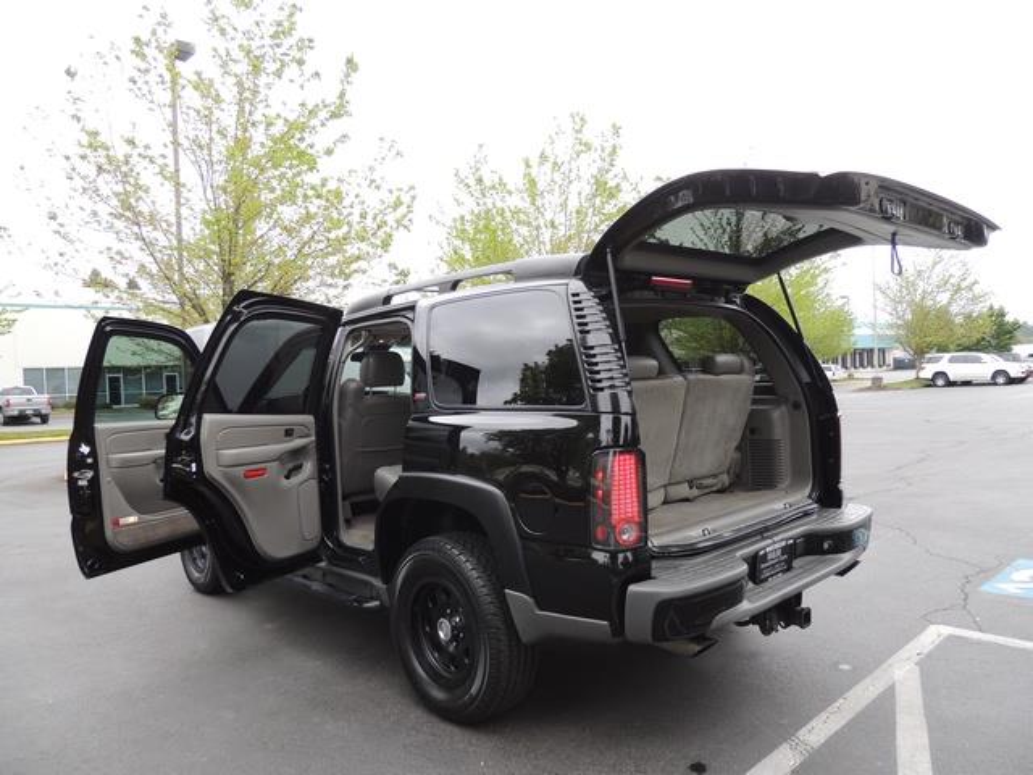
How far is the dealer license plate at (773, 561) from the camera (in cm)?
328.1
